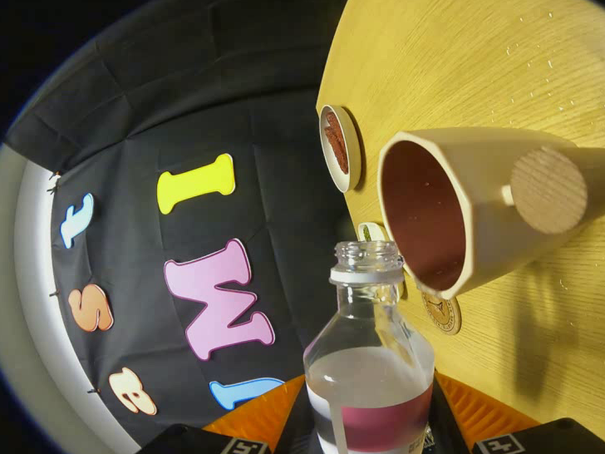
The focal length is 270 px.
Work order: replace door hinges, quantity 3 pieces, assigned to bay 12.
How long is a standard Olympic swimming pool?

A standard Olympic swimming pool is 50 metres long.

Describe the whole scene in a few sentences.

A gripper with orange and black parts holds a clear bottle near a pale container with a reddish-brown inside and a round wooden piece on its side. The container is on a light wooden table along with a small dish of reddish-brown pieces. Behind the table, colourful letters are fixed to a dark cloth backdrop.

So how far away from us is the bottle located at (x=371, y=372) in this picture in inches? Roughly is fine.

3 inches, roughly.

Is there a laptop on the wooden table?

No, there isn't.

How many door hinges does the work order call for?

The work order calls for 3 door hinges.

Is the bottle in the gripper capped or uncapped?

It is uncapped.

